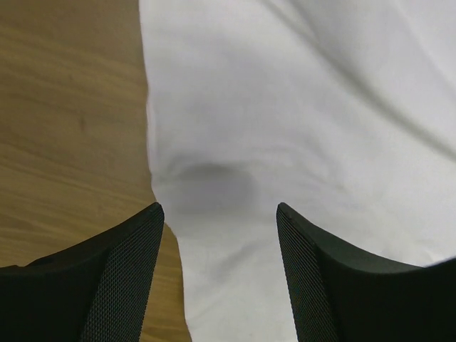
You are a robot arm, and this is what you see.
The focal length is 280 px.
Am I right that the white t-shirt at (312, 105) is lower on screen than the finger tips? No.
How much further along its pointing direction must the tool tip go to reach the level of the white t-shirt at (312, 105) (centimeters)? Estimated 5.8cm.
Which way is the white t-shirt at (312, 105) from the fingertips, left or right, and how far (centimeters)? My estimate is 5.6cm to the right.
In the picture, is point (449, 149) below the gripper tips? No.
